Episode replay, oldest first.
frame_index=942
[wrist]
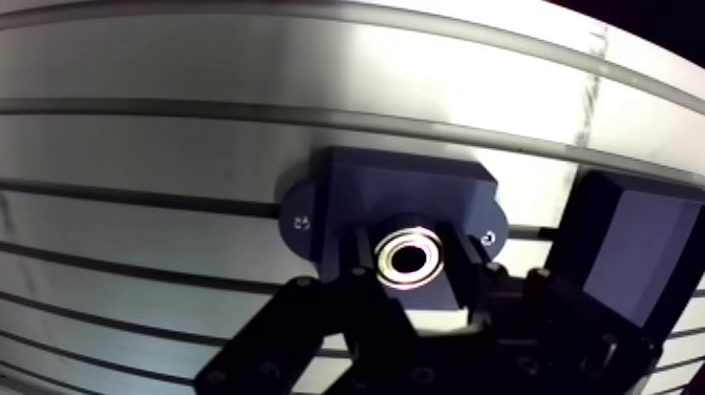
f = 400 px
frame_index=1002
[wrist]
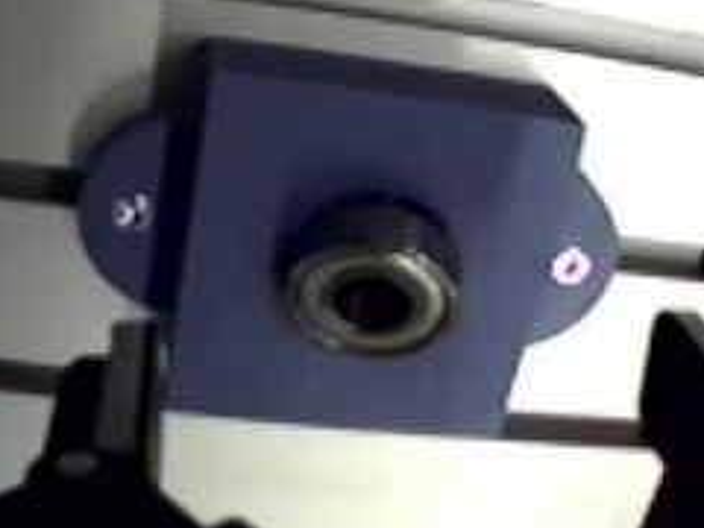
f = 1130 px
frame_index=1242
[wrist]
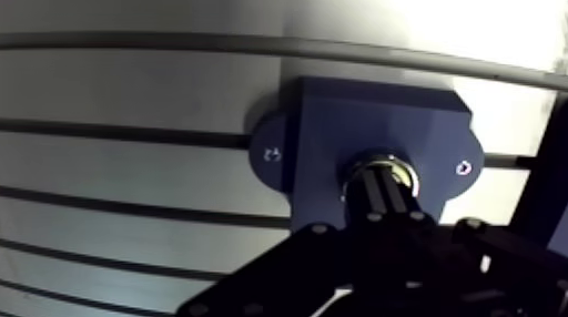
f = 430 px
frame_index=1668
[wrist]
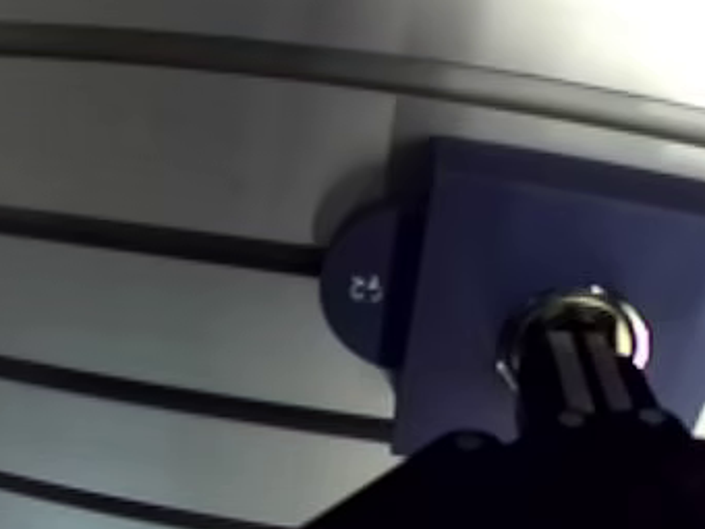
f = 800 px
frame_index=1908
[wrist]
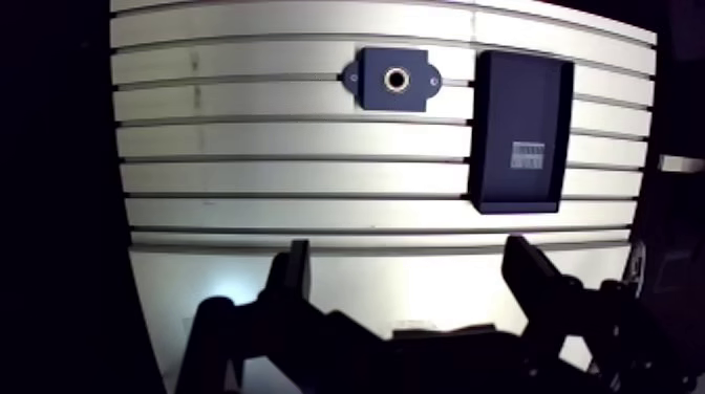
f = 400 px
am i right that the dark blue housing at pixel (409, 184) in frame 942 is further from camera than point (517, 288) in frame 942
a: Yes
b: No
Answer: a: Yes
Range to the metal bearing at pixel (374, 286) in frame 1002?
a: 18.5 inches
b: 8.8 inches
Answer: b: 8.8 inches
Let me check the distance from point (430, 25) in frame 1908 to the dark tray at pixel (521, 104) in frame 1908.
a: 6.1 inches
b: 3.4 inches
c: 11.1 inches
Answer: a: 6.1 inches
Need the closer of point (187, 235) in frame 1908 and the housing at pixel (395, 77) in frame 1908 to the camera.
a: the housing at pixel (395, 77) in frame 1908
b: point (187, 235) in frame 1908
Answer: a: the housing at pixel (395, 77) in frame 1908
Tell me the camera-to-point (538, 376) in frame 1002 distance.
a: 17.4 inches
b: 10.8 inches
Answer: b: 10.8 inches
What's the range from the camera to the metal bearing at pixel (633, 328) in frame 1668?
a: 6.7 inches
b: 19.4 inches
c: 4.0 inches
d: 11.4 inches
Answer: a: 6.7 inches
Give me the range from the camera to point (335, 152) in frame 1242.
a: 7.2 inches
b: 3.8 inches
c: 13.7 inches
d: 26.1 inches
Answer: a: 7.2 inches
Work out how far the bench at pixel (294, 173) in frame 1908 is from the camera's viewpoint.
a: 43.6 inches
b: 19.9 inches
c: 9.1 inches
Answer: b: 19.9 inches
